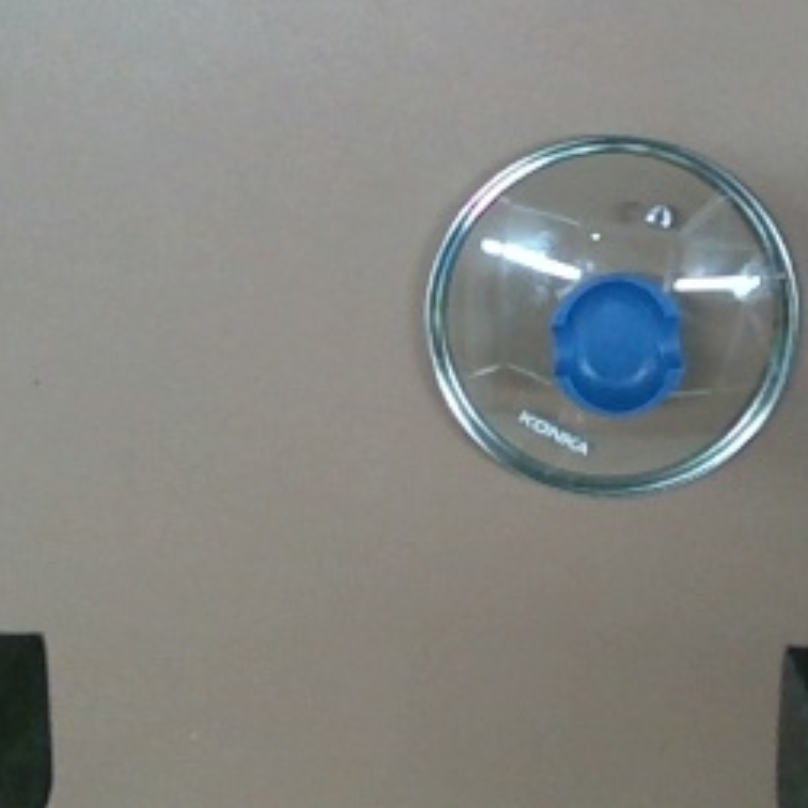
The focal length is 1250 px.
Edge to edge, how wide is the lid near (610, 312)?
About 0.173 meters across.
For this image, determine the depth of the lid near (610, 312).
The lid near (610, 312) sits about 0.530 meters away.
